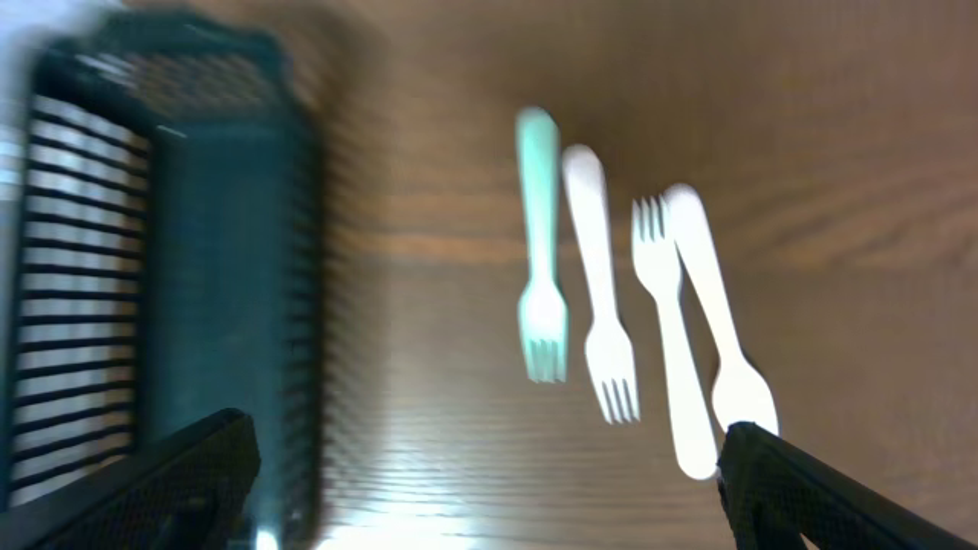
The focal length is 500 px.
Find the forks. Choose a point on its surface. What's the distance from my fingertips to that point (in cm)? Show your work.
Where the fingertips would meet: pixel (483, 455), depth ≈ 9.5 cm
Forks: pixel (593, 275), depth ≈ 29.5 cm
Ahead = object depth - fingertip depth = 29.5 - 9.5 = 20.0 cm
Right of the fingertips ≈ 6.5 cm
Down from the fingertips ≈ -3.3 cm
Total distance = √(ahead² + right² + down²) = √(20.0² + 6.5² + (-3.3)²) = 21.3 cm
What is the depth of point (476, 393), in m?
0.293
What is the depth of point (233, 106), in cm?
28.7
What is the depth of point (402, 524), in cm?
28.8
